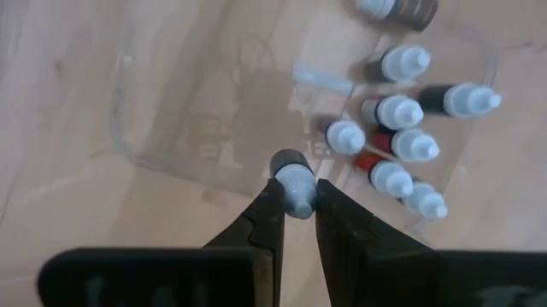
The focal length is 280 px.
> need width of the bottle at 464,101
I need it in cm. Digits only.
1.7
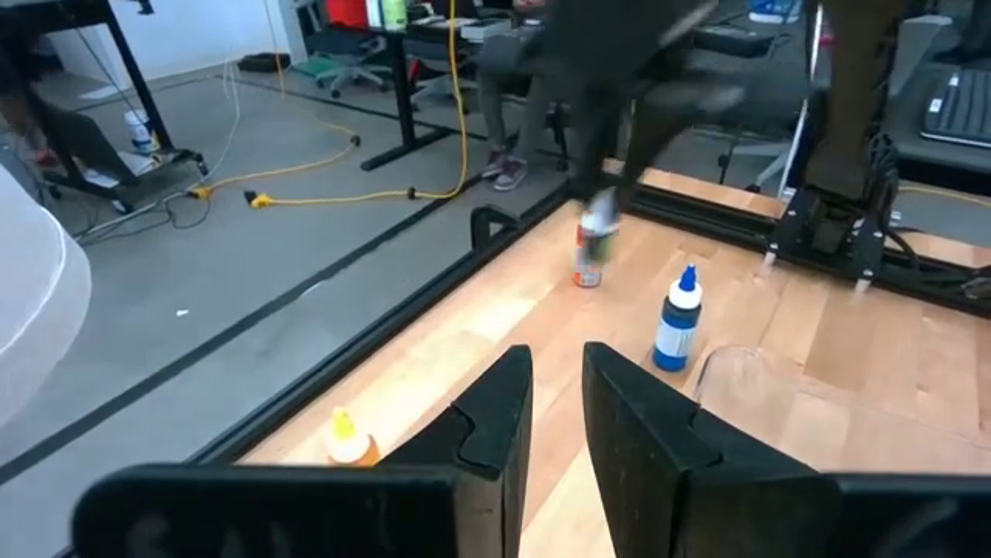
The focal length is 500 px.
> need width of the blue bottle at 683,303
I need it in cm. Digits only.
3.5
